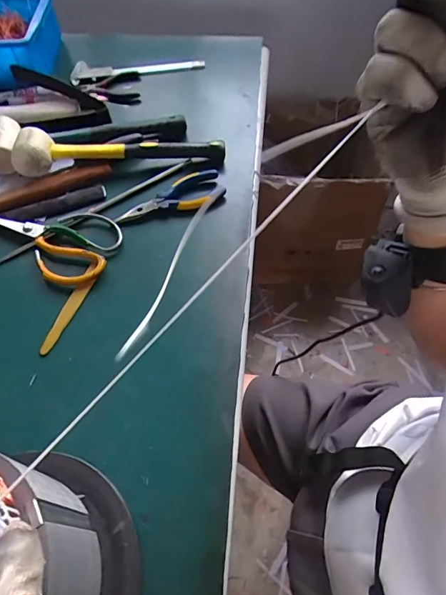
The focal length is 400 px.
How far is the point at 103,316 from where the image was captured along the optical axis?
0.443m

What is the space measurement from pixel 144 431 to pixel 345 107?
112.7 cm

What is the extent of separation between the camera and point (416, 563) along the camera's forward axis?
25.6cm

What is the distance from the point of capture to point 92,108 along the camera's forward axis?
0.632 metres

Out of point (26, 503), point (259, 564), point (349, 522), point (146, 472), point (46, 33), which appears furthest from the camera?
point (259, 564)

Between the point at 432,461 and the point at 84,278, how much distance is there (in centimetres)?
37.9

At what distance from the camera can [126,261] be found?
0.492 metres

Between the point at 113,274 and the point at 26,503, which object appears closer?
the point at 26,503

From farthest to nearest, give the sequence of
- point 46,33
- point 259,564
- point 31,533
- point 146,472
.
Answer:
point 259,564
point 46,33
point 146,472
point 31,533

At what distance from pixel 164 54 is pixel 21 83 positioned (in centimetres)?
39.5

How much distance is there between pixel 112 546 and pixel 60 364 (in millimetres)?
183

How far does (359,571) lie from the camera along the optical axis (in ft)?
1.201

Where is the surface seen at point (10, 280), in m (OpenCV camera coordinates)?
(-0.247, -0.020, 0.464)

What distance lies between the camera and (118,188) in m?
0.573

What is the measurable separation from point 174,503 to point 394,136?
0.327 meters

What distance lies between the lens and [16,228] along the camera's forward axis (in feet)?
1.662

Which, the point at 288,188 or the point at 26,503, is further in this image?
the point at 288,188

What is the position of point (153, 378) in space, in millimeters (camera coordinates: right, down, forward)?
(-68, 79, 391)

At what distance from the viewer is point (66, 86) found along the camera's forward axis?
2.104ft

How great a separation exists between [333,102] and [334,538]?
1.117 m

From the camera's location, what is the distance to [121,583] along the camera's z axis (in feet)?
1.010

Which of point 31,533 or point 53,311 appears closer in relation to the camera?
point 31,533

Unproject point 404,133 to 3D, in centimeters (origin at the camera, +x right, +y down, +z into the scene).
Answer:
(10.6, -9.6, 23.4)
